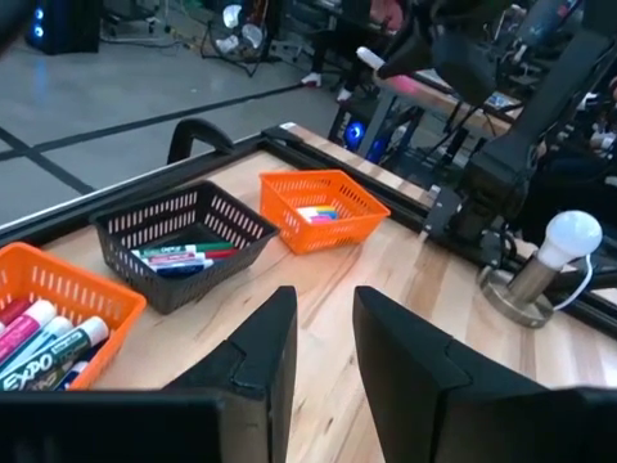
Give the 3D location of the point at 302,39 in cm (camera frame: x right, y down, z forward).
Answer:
(-7.2, -219.2, 475.3)

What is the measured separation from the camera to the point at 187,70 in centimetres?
369.9

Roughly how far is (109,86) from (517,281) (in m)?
3.042

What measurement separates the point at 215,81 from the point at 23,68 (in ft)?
4.933

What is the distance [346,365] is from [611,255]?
6.718 ft

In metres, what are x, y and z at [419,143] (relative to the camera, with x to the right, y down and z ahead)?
(0.818, -0.652, 3.121)

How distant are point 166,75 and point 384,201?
3.260 m

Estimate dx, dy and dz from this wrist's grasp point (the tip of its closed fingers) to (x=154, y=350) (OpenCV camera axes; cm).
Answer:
(-13.2, 7.8, 22.5)

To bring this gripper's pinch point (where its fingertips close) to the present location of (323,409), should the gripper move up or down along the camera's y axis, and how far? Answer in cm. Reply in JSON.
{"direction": "down", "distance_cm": 12.9}

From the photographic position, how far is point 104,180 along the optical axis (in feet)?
6.385

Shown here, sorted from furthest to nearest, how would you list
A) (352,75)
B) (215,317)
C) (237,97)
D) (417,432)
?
(352,75)
(237,97)
(215,317)
(417,432)

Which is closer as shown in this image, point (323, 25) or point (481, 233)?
point (481, 233)

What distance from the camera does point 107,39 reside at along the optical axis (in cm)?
360.4

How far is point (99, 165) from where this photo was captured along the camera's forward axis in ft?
6.700

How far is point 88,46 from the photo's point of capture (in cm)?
321.7

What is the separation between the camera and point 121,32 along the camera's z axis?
3762 mm

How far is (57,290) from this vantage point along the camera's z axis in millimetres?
308

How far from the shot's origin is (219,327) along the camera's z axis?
0.379 meters

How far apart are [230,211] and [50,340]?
227 millimetres

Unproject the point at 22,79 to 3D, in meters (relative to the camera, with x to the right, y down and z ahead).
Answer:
(-1.790, -0.953, 2.509)

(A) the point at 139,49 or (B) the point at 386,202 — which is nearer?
(B) the point at 386,202

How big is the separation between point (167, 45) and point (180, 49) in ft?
0.416

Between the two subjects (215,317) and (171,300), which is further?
(215,317)

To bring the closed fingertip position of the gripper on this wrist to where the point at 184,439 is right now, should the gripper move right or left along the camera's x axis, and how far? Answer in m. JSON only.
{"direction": "left", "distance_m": 0.016}

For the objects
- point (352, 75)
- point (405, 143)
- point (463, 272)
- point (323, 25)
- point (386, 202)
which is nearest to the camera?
point (463, 272)

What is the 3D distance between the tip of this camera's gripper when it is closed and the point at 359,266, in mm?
434

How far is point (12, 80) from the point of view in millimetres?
2449
